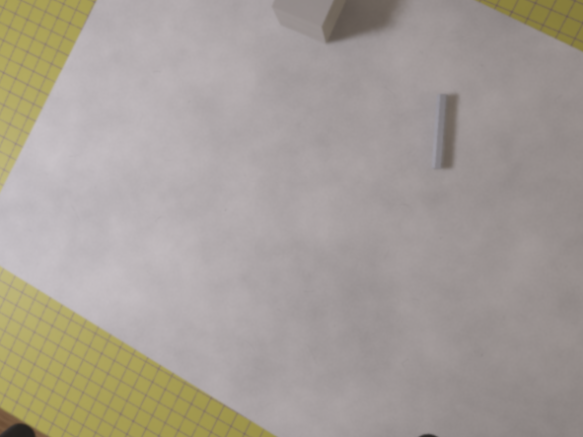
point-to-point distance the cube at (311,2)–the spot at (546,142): 0.152m.
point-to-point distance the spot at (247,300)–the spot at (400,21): 0.187m.
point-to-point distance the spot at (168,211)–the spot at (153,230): 0.015m.
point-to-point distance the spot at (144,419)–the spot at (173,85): 0.208m.
